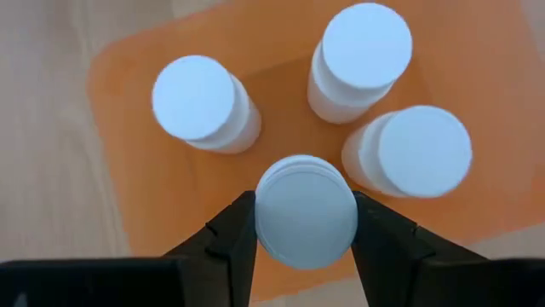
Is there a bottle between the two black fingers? Yes, there is one.
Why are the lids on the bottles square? They aren't square; they're round.
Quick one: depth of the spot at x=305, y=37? 19.3 centimeters
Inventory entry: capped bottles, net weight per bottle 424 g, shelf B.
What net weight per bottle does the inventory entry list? 424 g
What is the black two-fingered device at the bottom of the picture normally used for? It is used for gripping and picking up objects.
